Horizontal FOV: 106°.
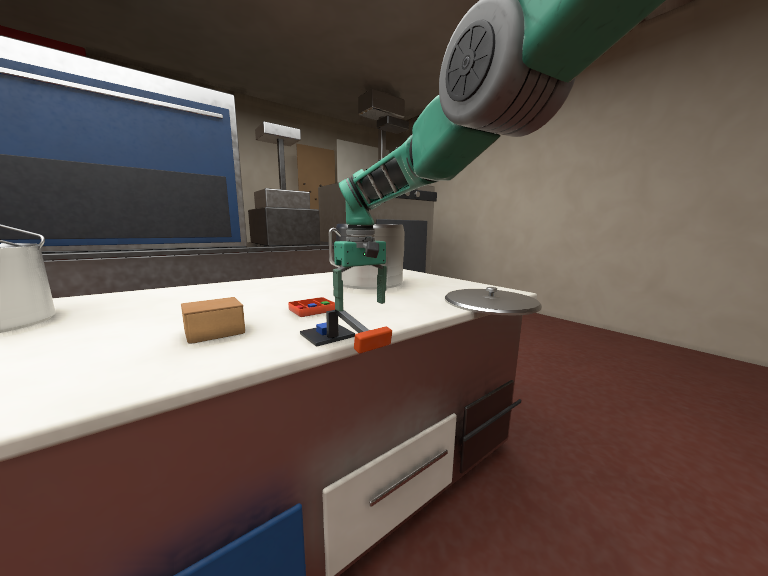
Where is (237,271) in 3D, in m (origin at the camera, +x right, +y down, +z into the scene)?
(-1.456, -0.164, 2.873)

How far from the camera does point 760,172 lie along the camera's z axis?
244.2 cm

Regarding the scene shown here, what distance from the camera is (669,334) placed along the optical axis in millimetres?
3008

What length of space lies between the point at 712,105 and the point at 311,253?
405.3cm

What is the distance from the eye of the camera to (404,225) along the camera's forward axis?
359.2cm

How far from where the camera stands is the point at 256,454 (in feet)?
2.292

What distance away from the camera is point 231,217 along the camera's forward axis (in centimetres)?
274.7

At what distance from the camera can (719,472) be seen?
1.423m

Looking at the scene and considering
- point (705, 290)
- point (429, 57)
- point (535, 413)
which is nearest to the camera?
point (535, 413)

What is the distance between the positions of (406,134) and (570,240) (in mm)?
3693

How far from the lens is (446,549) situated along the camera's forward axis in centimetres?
106.9

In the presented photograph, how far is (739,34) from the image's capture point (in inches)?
96.25

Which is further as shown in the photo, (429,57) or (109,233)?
(429,57)

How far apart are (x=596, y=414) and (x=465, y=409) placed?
1.279 m

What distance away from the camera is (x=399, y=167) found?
1.437ft

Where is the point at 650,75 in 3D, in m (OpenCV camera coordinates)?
(2.669, -2.128, 2.895)

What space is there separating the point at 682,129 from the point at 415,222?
8.892 feet

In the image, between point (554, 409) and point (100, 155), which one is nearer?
point (554, 409)

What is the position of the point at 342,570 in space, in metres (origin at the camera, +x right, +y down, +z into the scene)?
(-0.136, 0.928, 0.950)

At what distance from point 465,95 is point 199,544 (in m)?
0.983

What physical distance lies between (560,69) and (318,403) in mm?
802

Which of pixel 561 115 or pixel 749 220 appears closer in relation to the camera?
pixel 749 220

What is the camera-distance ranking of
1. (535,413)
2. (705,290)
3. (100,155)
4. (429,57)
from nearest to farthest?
1. (535,413)
2. (100,155)
3. (705,290)
4. (429,57)
